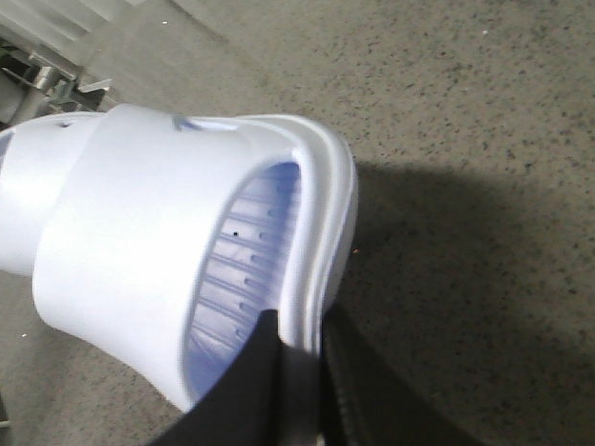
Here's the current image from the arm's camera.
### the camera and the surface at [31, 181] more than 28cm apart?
No.

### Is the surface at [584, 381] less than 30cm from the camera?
Yes.

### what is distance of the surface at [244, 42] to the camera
48.1cm.

